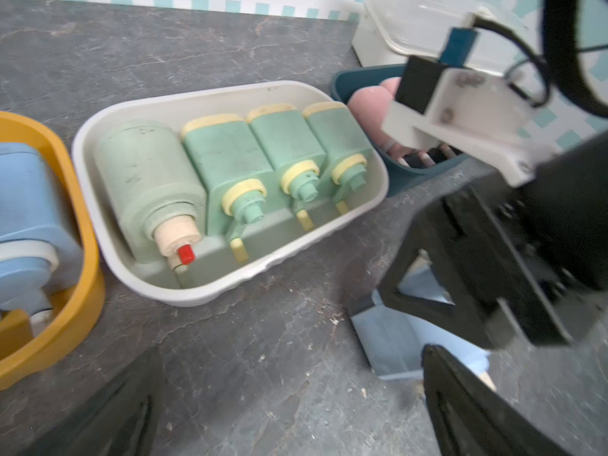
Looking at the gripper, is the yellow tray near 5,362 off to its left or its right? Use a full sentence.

Relative to the gripper, the yellow tray near 5,362 is on the left.

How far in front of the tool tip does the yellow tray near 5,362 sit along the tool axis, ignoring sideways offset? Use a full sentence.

Depth-wise, along the approach, the yellow tray near 5,362 lies in front of the fingers by 1.4 cm.

